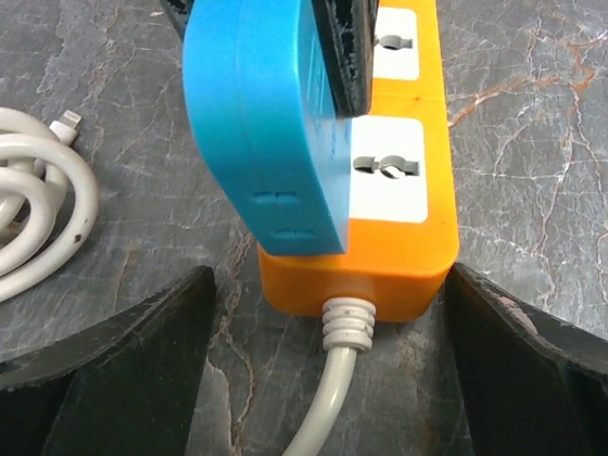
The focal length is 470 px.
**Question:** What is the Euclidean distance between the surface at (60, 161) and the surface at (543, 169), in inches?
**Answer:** 6.3 in

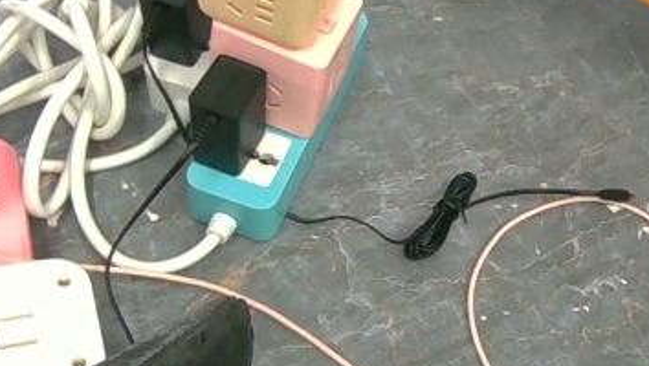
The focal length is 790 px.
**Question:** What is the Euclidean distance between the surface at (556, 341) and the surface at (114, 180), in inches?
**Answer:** 10.0 in

